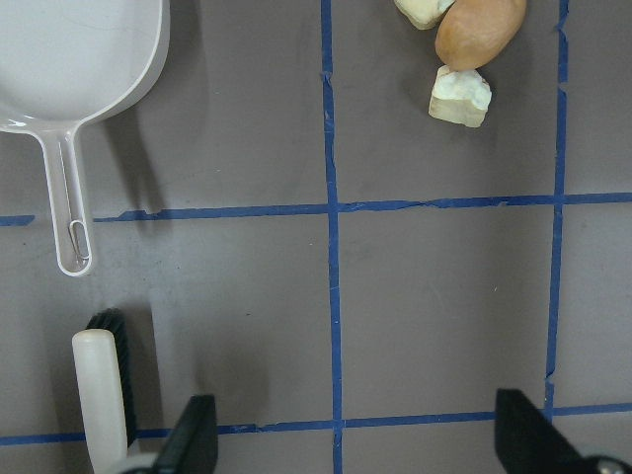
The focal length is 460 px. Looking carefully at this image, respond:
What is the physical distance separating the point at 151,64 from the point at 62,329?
0.287 metres

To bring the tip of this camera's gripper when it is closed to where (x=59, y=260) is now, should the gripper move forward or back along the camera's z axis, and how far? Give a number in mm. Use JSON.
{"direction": "forward", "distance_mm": 219}

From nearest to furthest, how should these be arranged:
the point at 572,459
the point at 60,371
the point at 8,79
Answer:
the point at 572,459 < the point at 8,79 < the point at 60,371

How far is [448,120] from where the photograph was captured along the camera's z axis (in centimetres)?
46.3

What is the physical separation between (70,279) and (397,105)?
0.378m

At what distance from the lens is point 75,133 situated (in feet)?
1.287

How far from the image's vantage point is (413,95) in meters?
0.459

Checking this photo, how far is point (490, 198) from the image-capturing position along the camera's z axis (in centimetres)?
47.7

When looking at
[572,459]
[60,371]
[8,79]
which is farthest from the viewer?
[60,371]

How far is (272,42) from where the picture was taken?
44.6 cm

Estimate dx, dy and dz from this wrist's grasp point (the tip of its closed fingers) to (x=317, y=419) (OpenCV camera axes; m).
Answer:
(-0.012, 0.143, 0.345)

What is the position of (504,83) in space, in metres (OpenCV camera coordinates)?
(0.187, -0.154, 0.460)

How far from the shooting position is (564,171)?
47.6cm

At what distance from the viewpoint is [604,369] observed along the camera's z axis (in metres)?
0.510

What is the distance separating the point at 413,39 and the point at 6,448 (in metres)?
0.609

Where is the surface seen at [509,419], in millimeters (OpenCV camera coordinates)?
(56, 54, 135)

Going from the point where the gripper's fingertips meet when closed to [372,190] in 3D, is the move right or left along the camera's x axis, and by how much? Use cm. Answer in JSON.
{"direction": "right", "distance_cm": 4.4}

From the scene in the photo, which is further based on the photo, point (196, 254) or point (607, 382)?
point (607, 382)

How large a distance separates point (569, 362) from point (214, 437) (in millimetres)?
481

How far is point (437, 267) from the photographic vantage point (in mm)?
486

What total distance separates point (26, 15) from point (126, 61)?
0.338ft

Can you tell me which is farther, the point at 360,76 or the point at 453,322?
the point at 453,322

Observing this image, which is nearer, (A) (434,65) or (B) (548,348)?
(A) (434,65)

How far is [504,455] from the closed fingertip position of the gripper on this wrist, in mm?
50

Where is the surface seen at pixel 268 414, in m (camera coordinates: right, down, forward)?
(-0.055, 0.194, 0.502)

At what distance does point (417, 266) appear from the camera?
485 mm

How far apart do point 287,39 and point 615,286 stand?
432 mm
